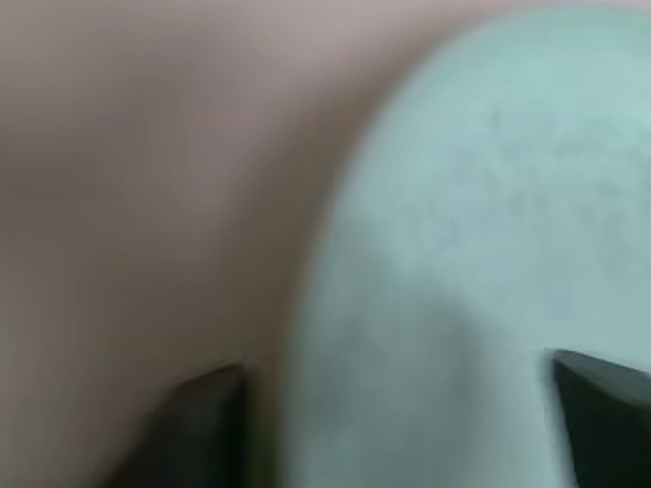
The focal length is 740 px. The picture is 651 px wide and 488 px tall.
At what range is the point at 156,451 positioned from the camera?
0.072 meters

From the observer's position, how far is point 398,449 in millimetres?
105

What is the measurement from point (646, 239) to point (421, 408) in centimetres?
7.5

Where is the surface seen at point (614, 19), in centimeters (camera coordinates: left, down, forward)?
(-6.4, -5.0, 17.0)

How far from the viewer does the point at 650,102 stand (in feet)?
0.542

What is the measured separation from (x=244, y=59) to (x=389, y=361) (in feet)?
0.170

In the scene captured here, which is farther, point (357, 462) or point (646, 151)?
point (646, 151)

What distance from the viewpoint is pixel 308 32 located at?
126 millimetres

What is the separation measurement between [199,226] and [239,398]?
32 millimetres

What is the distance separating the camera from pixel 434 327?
0.118 metres

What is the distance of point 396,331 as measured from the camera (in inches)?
4.47

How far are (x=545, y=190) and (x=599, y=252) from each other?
1.8 centimetres

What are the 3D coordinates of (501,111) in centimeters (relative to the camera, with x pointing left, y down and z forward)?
(-3.2, -2.4, 13.8)

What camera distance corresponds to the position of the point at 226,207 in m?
0.109

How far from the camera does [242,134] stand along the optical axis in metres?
0.114

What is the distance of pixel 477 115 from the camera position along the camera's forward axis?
13.4 cm

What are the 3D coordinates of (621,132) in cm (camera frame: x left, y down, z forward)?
(-6.2, -2.3, 15.9)

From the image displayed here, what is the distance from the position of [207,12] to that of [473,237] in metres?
0.057

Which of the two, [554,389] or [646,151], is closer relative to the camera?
[554,389]
